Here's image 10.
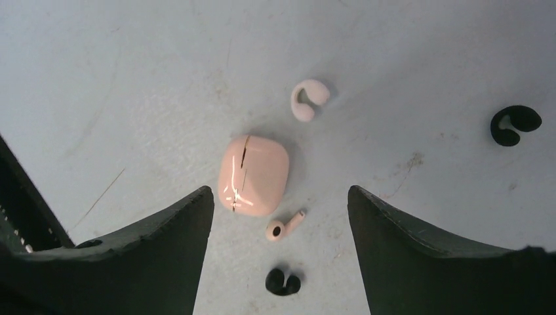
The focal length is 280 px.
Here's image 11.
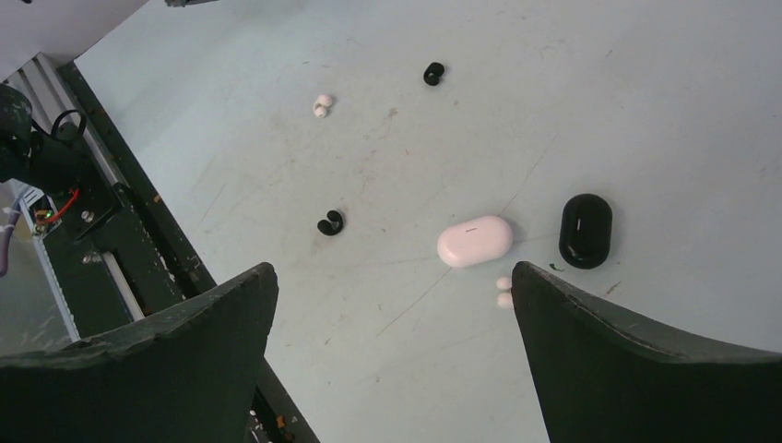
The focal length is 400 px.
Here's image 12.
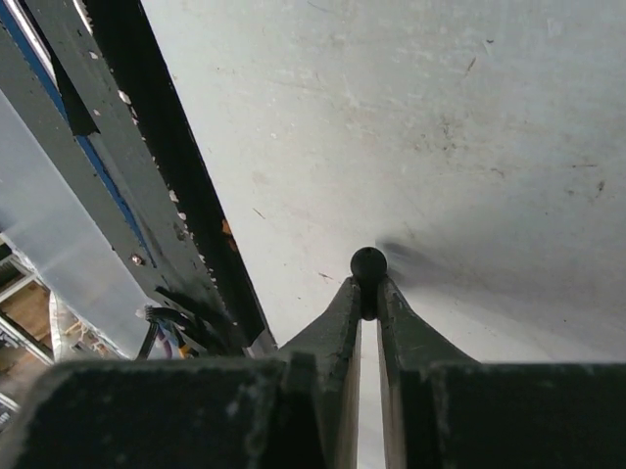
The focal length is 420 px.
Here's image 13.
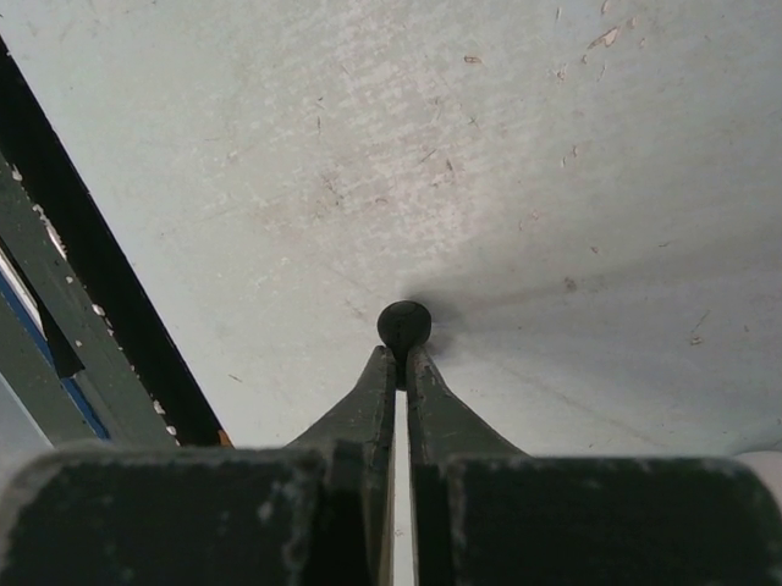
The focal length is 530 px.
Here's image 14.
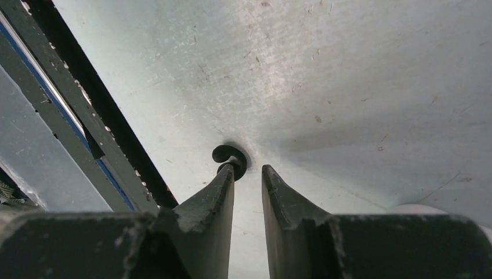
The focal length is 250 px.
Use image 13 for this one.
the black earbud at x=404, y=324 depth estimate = 153 mm.
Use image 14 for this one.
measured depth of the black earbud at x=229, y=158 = 173 mm.
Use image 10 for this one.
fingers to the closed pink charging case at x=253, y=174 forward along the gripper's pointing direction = 26 mm.
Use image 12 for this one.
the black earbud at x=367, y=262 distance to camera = 146 mm.
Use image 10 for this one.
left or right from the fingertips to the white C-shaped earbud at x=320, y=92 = Right.
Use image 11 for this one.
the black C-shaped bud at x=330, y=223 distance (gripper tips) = 268 mm.
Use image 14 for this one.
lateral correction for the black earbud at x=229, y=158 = Left.
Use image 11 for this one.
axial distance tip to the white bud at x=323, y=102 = 322 mm.
